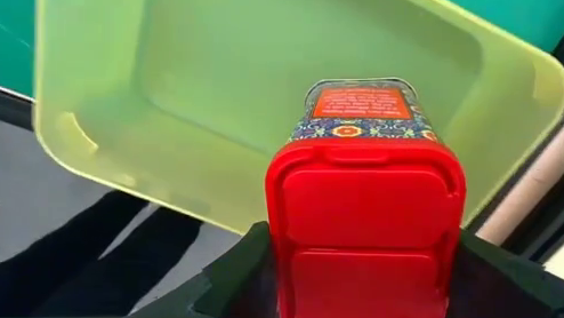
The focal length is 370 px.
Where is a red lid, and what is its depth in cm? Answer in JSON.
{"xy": [364, 254], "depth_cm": 9.0}
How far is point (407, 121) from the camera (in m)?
0.095
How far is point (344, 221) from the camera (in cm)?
8.6
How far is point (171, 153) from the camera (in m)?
0.197
